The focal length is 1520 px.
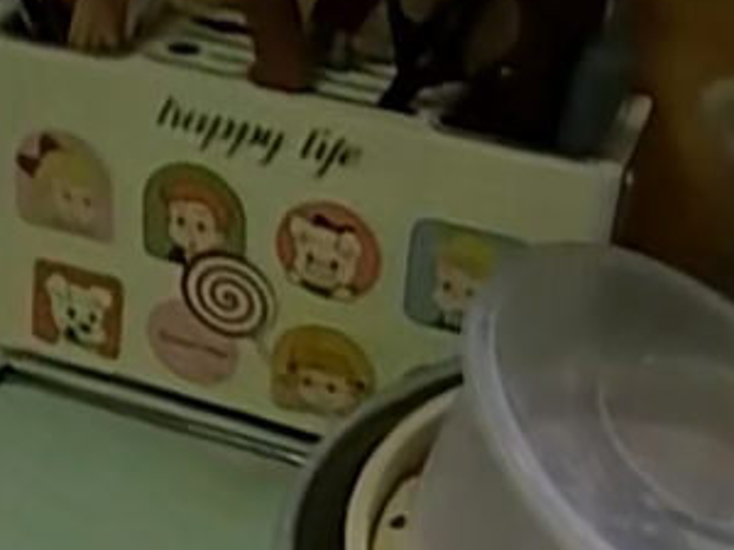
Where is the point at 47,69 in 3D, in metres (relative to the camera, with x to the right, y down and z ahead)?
(-0.159, -0.102, 0.751)

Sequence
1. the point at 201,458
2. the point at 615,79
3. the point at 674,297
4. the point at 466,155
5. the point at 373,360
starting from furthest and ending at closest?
the point at 201,458, the point at 373,360, the point at 466,155, the point at 615,79, the point at 674,297

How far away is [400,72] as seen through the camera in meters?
0.73

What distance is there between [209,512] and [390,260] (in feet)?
0.73

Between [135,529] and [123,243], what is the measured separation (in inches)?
9.08

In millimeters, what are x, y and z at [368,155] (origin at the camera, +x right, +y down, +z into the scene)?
(1, -56, 715)

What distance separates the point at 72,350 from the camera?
33.78 inches

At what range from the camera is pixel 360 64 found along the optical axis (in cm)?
75.3

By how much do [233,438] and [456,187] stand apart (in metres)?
0.24

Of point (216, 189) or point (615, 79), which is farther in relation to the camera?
point (216, 189)

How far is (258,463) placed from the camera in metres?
0.88

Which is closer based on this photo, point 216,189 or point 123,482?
point 216,189

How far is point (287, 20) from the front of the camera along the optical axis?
724 millimetres

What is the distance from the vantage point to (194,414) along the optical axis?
2.876ft

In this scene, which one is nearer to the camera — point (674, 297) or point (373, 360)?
point (674, 297)

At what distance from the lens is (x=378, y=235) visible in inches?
30.05

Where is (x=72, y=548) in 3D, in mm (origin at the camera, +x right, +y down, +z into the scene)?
(-189, 176, 976)

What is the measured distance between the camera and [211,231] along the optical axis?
0.77 metres

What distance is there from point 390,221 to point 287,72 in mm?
91

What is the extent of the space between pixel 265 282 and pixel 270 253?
0.068ft

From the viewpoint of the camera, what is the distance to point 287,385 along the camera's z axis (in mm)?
825

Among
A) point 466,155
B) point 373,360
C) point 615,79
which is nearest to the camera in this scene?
point 615,79

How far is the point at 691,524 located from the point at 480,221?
0.27m
